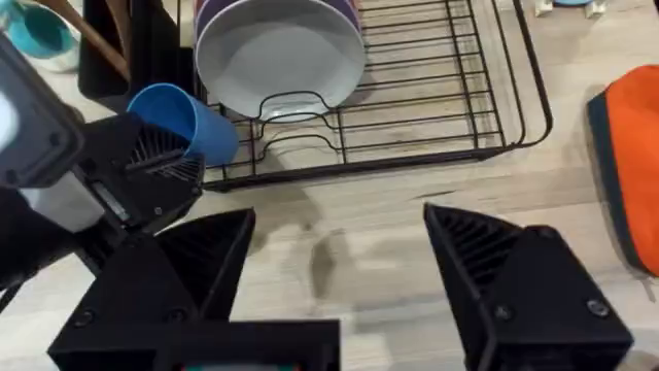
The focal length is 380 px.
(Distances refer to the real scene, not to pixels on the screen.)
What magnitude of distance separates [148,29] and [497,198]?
43.8 cm

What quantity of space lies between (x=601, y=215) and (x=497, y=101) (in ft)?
0.59

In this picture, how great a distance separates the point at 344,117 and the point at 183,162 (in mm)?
223

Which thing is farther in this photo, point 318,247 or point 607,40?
point 607,40

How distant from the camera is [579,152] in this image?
46.2cm

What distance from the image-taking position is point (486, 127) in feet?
1.54

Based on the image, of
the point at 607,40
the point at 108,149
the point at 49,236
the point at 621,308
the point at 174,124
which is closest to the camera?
the point at 49,236

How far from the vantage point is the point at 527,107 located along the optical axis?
477 millimetres

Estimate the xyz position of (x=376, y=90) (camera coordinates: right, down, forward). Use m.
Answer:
(0.055, -0.116, 0.487)

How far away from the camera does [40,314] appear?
43.3 cm

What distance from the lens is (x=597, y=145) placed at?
1.516ft

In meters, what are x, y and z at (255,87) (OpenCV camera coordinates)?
(-0.091, -0.109, 0.440)

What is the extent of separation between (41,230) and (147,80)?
213mm

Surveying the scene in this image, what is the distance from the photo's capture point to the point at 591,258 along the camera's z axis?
0.43m

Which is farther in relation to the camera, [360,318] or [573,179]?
[573,179]

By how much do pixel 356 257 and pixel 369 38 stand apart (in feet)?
0.95

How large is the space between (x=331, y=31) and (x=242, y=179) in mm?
179

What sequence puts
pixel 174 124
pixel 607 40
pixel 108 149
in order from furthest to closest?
pixel 607 40
pixel 174 124
pixel 108 149

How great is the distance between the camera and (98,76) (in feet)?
1.26

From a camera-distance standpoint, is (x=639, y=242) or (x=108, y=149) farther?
(x=639, y=242)

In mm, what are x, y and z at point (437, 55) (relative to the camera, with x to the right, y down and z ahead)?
(136, -165, 497)

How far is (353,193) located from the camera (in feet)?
1.50

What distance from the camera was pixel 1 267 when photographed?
0.20 m
